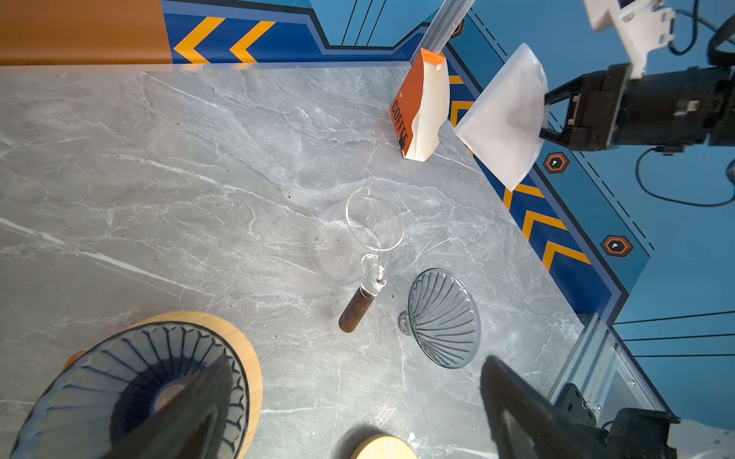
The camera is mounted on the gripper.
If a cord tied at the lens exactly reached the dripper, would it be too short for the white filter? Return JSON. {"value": "yes"}
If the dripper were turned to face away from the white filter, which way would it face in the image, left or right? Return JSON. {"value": "left"}
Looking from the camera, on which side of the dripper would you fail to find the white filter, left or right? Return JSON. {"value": "left"}
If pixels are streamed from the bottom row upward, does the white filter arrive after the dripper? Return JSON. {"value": "yes"}
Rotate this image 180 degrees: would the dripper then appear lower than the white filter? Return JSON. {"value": "no"}
